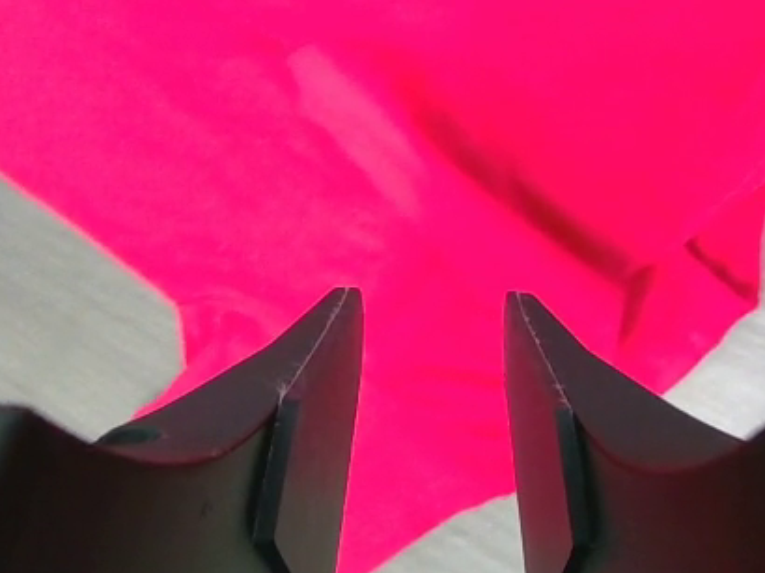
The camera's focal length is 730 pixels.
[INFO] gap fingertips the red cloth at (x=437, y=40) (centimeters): 20.1
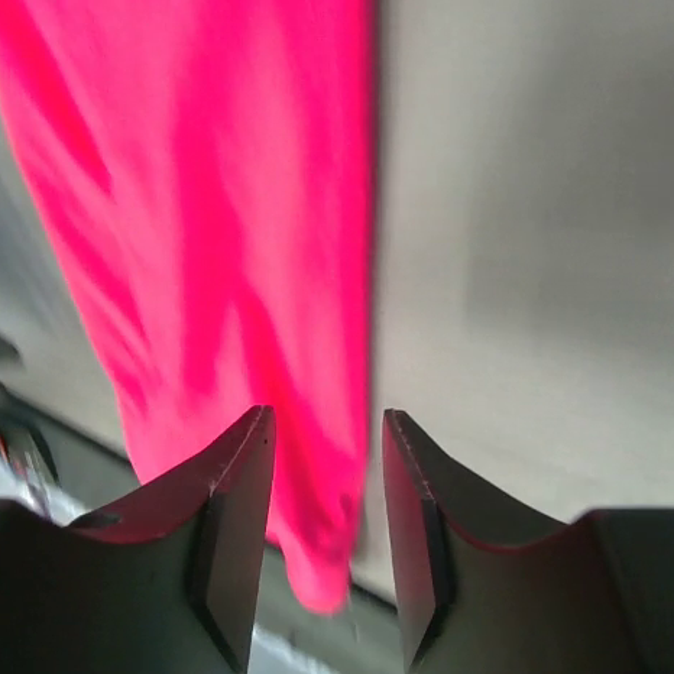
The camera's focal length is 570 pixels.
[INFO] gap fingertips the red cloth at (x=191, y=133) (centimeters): 10.6
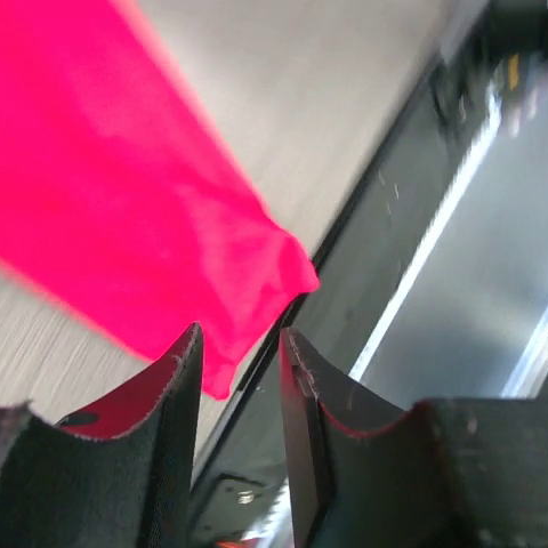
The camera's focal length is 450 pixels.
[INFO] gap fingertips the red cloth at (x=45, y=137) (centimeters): 18.9
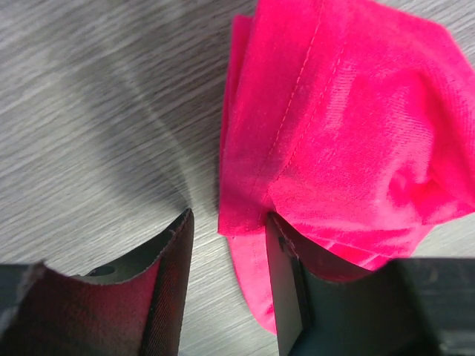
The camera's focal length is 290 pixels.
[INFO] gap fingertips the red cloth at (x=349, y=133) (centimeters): 6.8
